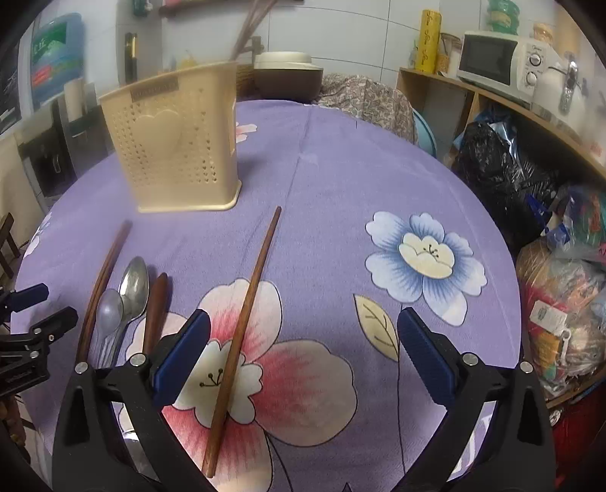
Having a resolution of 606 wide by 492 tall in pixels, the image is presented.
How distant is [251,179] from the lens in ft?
0.955

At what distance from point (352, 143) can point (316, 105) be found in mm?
247

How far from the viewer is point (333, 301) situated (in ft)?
0.577

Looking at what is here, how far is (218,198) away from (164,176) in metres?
0.068

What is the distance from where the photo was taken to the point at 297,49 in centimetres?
86.2

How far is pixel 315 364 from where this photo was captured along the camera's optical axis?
0.463 feet

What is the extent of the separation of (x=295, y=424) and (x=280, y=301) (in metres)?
0.091

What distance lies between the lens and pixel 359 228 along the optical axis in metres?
0.235

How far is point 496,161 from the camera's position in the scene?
42.5cm

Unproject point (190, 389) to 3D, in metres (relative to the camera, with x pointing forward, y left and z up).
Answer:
(0.120, 0.074, -0.095)

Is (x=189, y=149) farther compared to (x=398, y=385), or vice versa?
(x=189, y=149)

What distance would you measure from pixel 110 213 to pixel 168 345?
0.908 feet

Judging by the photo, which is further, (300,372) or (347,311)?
(347,311)

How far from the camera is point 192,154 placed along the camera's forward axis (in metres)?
0.196

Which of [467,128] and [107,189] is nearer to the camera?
[107,189]

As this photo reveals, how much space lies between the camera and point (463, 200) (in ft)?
0.961

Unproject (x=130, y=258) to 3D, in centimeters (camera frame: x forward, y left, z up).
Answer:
(19.0, 17.5, -1.3)

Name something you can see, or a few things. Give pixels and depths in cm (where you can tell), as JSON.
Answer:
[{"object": "microwave", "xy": [500, 62]}, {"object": "rice cooker", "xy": [288, 76], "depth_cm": 59.4}, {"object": "single stick", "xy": [243, 317], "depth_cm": 16.2}]
